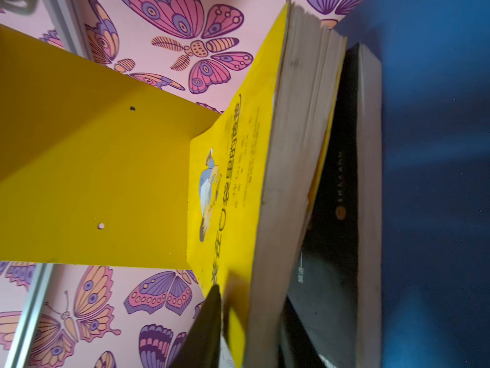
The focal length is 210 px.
in gripper frame, up/down to the book at (255, 165)? Tell me briefly.
=> Just 0.053 meters up.
For this image, determine the depth of the book at (255, 165). Tell me briefly.
=> Somewhere near 0.084 meters.
sideways move needed to align with the book at (255, 165)? Tell me briefly.
=> Approximately 0.005 meters right.
